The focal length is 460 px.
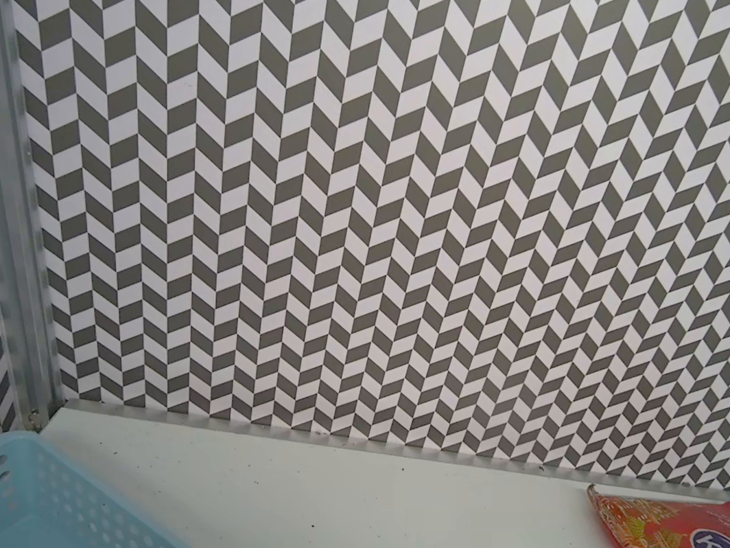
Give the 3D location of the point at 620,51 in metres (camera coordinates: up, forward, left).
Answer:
(0.180, 0.410, -0.222)

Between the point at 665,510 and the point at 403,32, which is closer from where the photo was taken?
the point at 403,32

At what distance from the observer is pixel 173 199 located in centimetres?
45.2

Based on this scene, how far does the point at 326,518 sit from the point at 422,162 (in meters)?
0.354

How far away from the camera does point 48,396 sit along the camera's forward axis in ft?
1.718

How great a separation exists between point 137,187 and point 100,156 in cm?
3.9

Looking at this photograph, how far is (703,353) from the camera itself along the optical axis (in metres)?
0.546

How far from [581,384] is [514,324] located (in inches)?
4.99

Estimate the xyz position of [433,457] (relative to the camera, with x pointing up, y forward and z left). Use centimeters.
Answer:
(-22.8, 59.7, -9.1)

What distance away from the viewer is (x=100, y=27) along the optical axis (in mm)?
391

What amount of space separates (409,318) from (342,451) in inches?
7.06

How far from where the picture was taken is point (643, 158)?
0.450 m

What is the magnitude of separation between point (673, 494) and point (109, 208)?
0.795m

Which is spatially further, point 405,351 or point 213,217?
point 405,351

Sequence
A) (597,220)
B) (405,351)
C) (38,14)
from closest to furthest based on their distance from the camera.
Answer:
(38,14), (597,220), (405,351)

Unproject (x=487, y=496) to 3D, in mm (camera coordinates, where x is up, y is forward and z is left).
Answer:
(-256, 550, -150)

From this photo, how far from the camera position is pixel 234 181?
447 millimetres

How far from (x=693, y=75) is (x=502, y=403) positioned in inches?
14.56

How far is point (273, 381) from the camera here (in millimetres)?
543

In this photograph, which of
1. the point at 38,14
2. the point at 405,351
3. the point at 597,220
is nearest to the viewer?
the point at 38,14

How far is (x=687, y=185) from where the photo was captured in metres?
0.462

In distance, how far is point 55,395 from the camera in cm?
53.5

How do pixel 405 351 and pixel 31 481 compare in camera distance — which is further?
pixel 405 351
